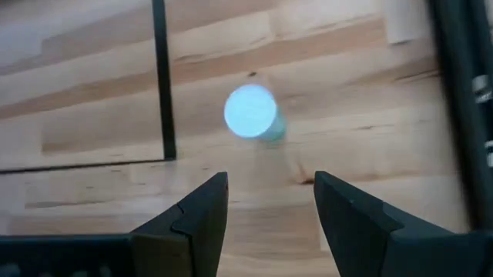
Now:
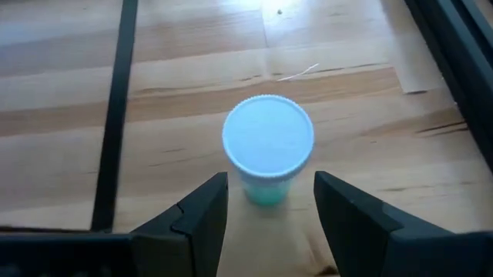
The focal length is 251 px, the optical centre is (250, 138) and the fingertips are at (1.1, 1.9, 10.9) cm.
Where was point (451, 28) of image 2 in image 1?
out of view
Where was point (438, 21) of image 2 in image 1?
out of view
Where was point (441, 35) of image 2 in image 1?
out of view
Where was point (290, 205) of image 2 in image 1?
[286, 138]
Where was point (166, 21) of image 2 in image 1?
out of view
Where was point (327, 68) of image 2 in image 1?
[324, 24]
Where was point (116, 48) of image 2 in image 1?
[153, 22]
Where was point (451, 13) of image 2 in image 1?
out of view
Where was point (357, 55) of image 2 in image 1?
[352, 7]
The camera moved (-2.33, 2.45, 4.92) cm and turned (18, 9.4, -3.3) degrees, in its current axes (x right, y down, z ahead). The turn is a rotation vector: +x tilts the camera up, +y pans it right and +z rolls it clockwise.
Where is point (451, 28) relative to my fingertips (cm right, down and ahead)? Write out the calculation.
Same point in image 1: out of view, so can't triangulate
Estimated depth ≈ 14.2 cm
Right of the camera ≈ 11.5 cm
Down from the camera ≈ -6.4 cm
Offset = (right, down, depth) - fingertips = (11.5, -6.4, 14.2) - (1.1, 1.9, 10.9) = (10.4, -8.3, 3.3) cm
If I closed now, would that point be between the fingertips? no
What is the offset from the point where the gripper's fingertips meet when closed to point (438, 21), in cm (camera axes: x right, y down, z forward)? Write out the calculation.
Same point in image 1: out of view, so can't triangulate
Estimated depth ≈ 14.9 cm
Right of the camera ≈ 11.3 cm
Down from the camera ≈ -7.1 cm
Offset = (right, down, depth) - fingertips = (11.3, -7.1, 14.9) - (1.1, 1.9, 10.9) = (10.2, -9.0, 4.0) cm
If I closed now, would that point be between the fingertips? no
